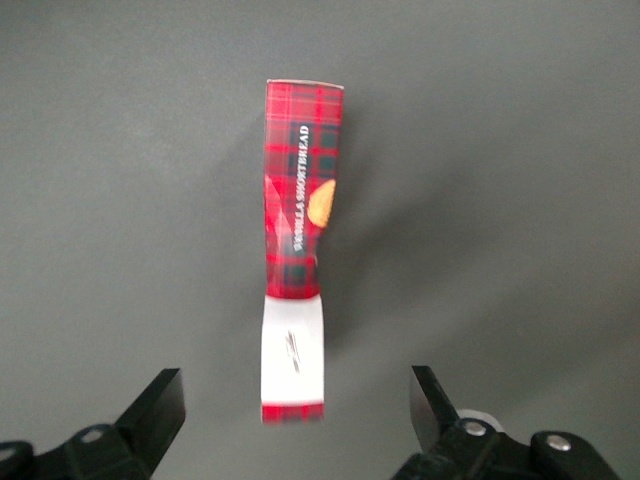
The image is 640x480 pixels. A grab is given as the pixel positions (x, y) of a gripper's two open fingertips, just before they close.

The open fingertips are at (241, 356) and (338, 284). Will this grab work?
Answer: Yes

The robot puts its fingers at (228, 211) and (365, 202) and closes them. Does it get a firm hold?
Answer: Yes

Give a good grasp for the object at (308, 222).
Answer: [[250, 258], [331, 260]]

